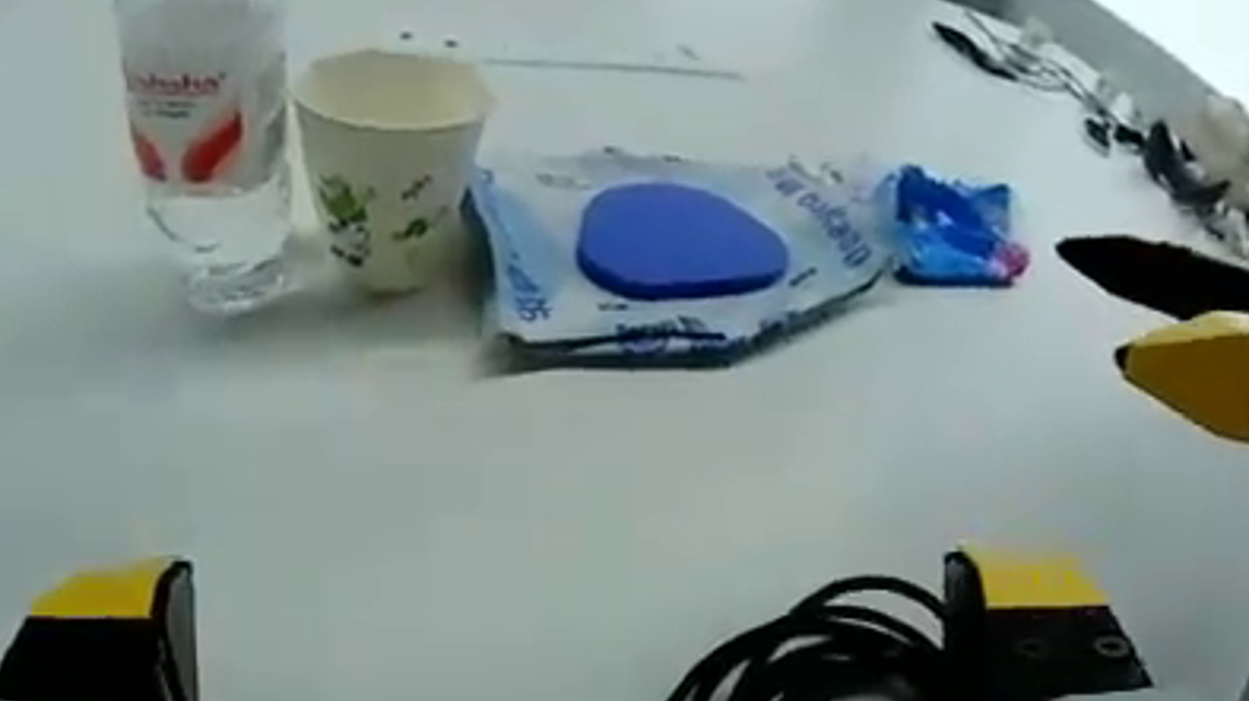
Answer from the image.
Which is further into the scene, the paper cup or the small blue wrapper? The small blue wrapper.
Figure out the length of the paper cup. 10 centimetres.
